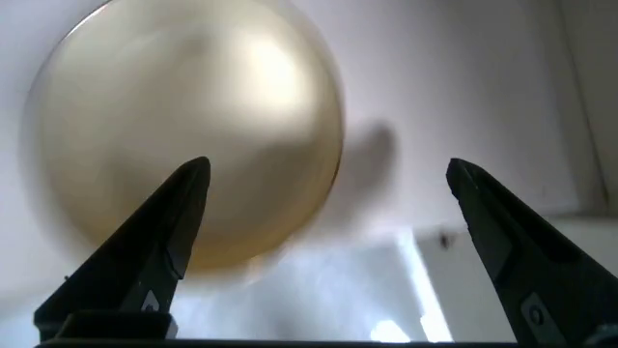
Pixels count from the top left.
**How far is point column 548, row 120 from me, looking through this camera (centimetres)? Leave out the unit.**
18.6

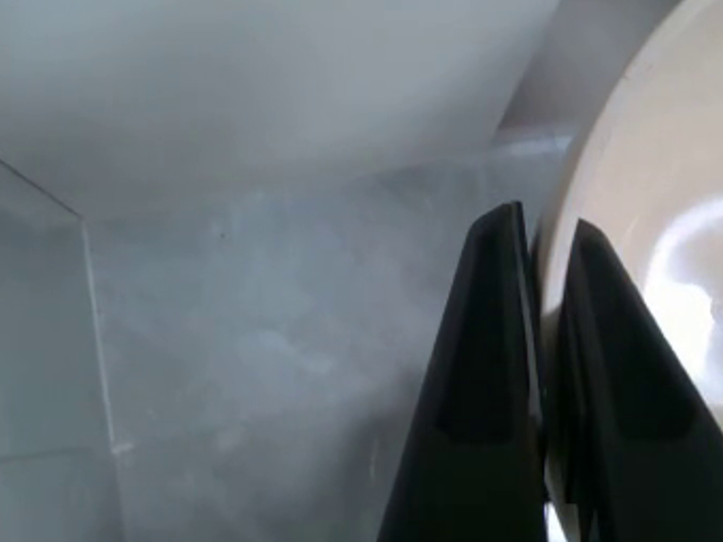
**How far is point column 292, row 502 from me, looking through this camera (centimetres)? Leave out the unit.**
76.9

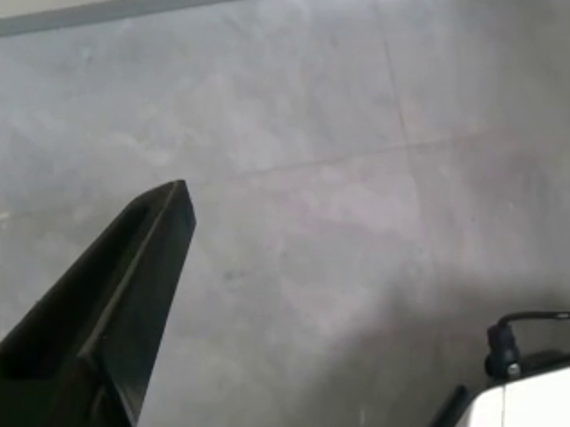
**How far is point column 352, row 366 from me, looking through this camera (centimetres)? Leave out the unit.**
71.6

